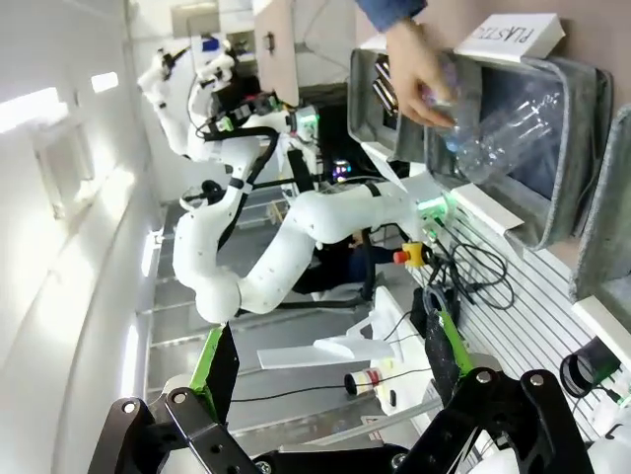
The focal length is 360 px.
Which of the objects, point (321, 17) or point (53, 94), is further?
point (53, 94)

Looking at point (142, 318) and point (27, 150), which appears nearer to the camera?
point (27, 150)

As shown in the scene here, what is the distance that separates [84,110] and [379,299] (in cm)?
347.1

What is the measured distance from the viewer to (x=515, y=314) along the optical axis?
0.731 metres

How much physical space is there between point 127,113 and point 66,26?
207.5 cm

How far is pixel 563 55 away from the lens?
0.333 meters

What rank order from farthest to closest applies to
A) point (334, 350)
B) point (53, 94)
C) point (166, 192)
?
point (166, 192)
point (53, 94)
point (334, 350)

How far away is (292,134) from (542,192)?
70.13 inches

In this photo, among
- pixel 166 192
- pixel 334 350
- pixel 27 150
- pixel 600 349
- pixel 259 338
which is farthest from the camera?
pixel 166 192

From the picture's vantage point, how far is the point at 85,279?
255.5cm

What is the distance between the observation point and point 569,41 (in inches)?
12.40

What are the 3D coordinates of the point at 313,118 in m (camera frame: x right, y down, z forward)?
(-0.014, -0.675, 1.870)

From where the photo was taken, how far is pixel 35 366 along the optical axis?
1.590 m

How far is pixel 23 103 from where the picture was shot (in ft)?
5.854

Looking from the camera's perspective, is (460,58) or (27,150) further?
(27,150)

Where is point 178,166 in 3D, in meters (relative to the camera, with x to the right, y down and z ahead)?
(-2.315, -1.307, 5.699)

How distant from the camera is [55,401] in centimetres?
167.6

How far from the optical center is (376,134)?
2.807 feet

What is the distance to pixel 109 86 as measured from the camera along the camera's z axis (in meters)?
3.757

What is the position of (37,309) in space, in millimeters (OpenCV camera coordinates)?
(-1774, 421, 1780)

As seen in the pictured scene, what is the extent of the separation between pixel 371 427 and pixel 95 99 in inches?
163.48

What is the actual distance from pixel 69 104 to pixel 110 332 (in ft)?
7.040

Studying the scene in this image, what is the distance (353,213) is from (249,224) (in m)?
4.954
